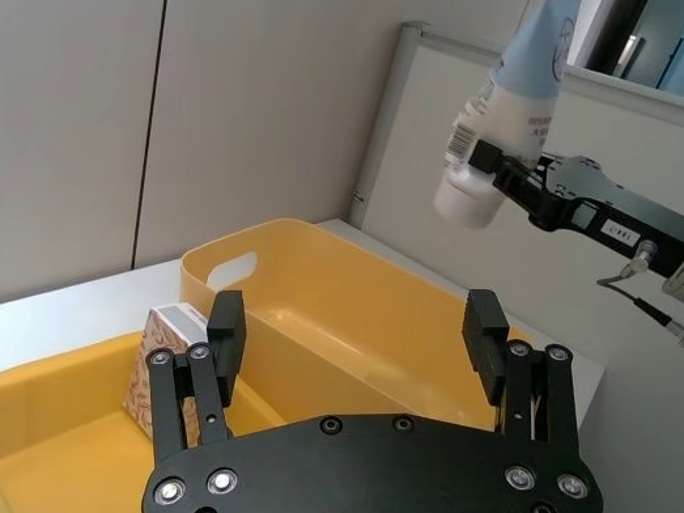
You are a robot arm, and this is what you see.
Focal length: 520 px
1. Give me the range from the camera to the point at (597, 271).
approximately 72.1 cm
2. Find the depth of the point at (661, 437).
approximately 71.0 cm
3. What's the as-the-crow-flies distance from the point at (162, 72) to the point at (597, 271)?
approximately 61.3 cm
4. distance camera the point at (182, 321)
approximately 38.9 cm
